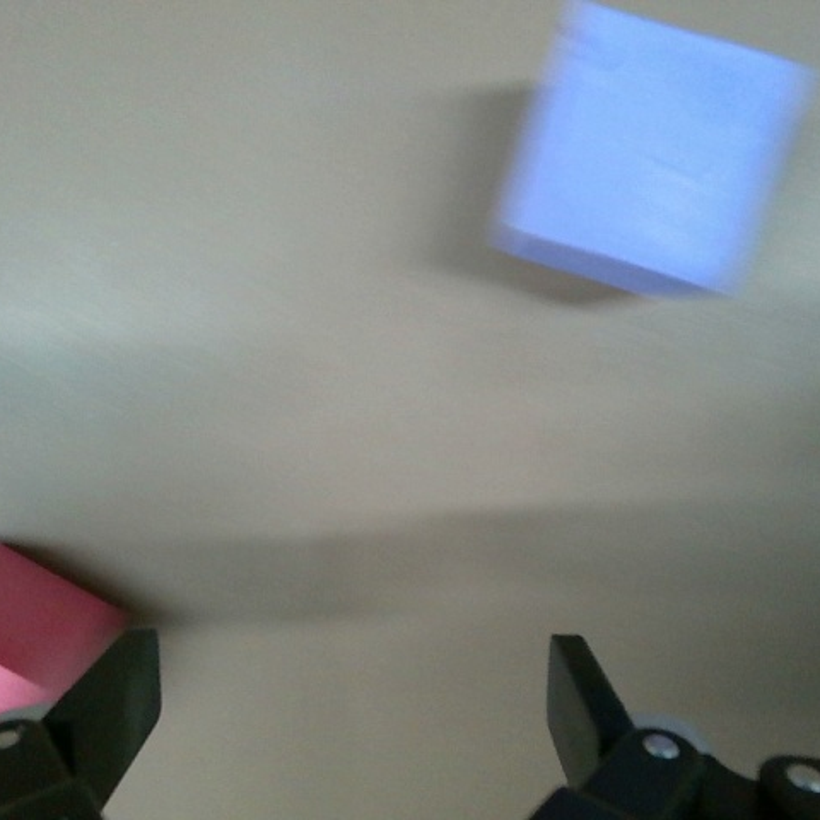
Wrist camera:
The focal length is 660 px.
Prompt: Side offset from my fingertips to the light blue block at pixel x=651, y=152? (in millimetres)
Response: 78 millimetres right

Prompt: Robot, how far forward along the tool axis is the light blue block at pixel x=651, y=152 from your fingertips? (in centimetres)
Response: 2.3 centimetres

